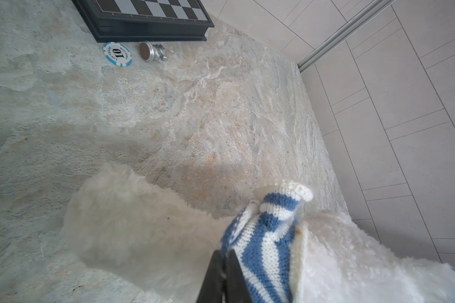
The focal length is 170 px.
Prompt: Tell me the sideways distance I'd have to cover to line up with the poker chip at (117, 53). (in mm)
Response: 167 mm left

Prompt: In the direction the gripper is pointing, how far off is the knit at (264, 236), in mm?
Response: 12 mm

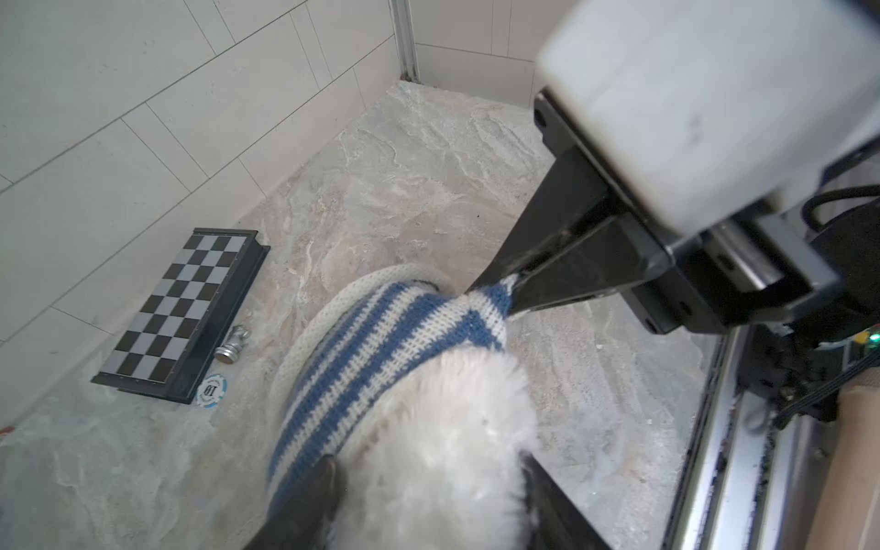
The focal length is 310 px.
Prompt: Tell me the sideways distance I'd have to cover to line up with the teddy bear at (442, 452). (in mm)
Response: 6 mm right

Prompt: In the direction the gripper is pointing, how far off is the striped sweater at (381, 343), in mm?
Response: 26 mm

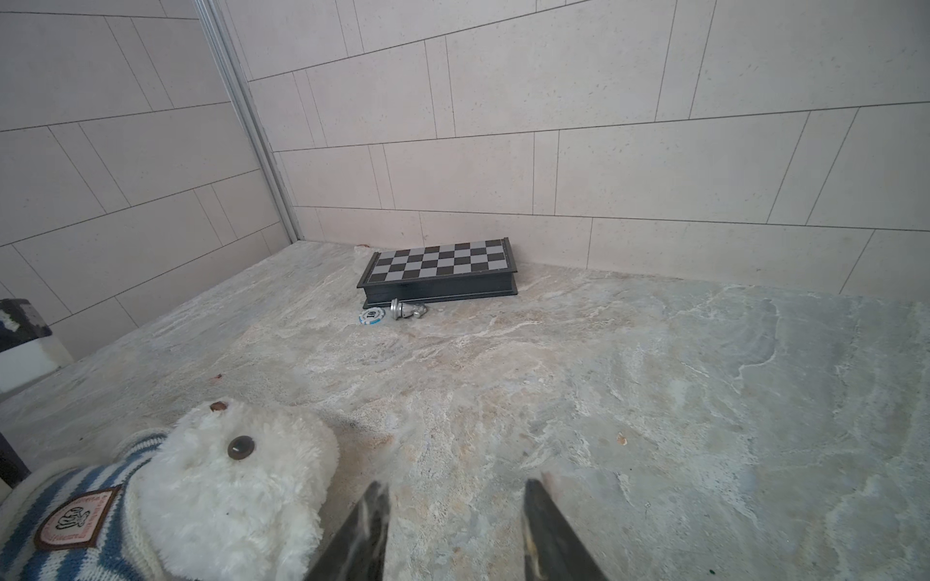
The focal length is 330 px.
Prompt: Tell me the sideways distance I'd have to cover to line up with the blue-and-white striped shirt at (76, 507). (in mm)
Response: 239 mm left

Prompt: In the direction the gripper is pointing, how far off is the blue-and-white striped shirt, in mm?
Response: 76 mm

